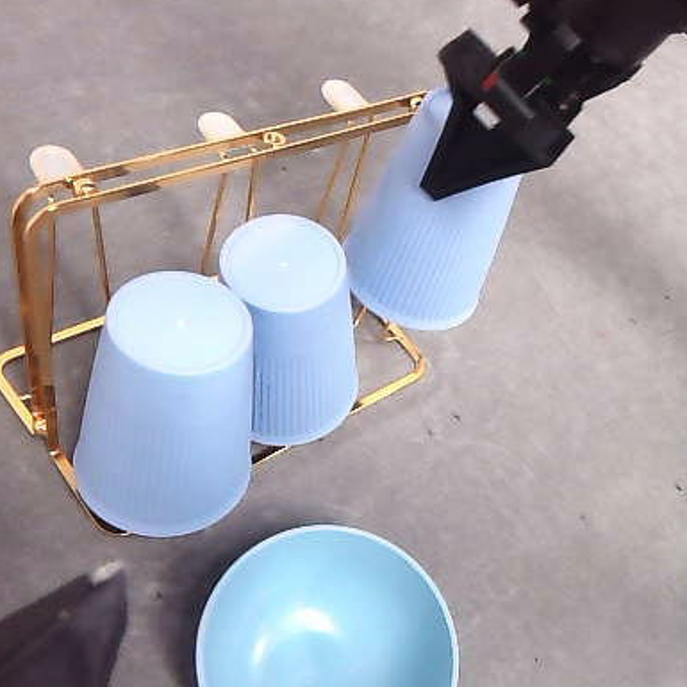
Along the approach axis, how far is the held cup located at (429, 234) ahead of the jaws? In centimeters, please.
It's 30.6 centimeters.
